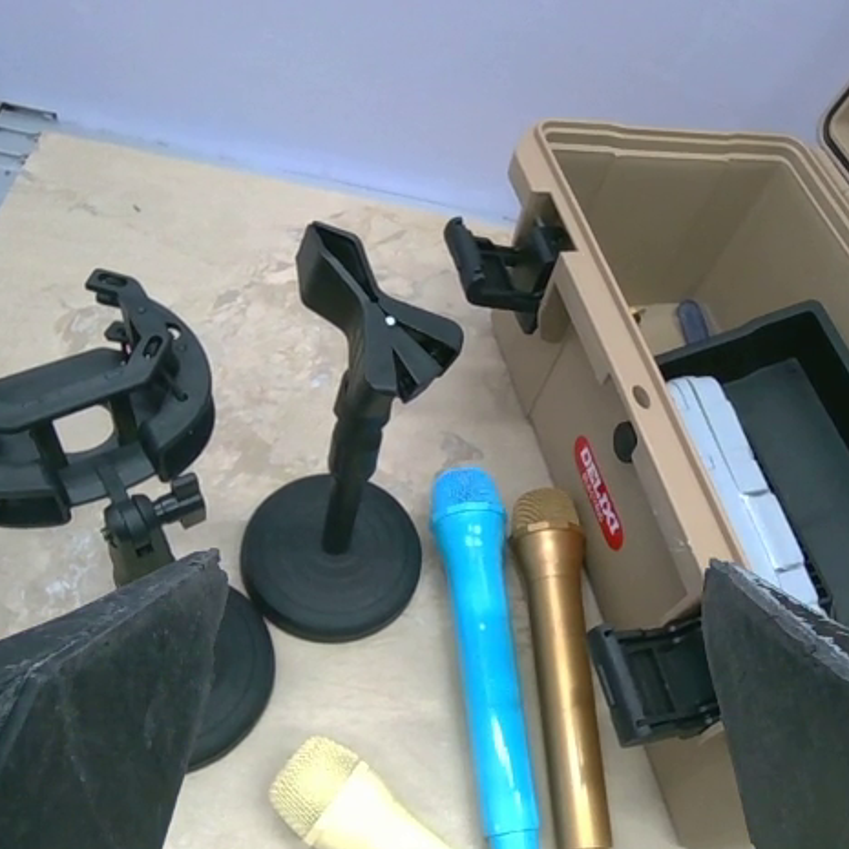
To widen the gap between the cream-gold microphone handle seen at (367, 831) and the gold microphone seen at (545, 524) by moving only the gold microphone seen at (545, 524), should it be shoved right or left in the image? -> right
If the gold microphone seen at (545, 524) is struck on the side facing away from the cream-gold microphone handle seen at (367, 831), which way does it get knocked from the camera's view, right or left? -> left
Which of the cream-gold microphone handle seen at (367, 831) or the blue microphone seen at (464, 497) sits with a smaller gap to the image's upper border? -> the blue microphone
